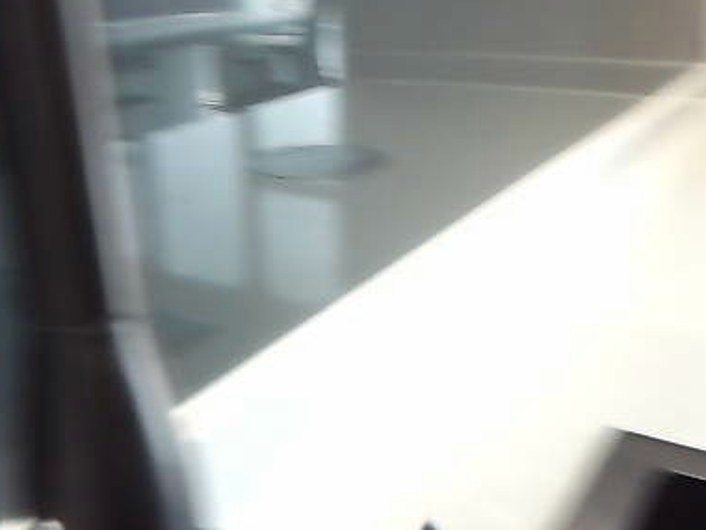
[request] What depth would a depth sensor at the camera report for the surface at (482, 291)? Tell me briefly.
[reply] 55.4 centimetres, roughly.
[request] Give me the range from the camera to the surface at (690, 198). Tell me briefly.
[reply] Approximately 79.9 centimetres.
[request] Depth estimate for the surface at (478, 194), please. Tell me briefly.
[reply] 58.5 centimetres or so.
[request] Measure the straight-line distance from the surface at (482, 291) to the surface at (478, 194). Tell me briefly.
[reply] About 7.3 centimetres, straight-line.
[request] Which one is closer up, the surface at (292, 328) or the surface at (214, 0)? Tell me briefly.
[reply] The surface at (214, 0) is closer.
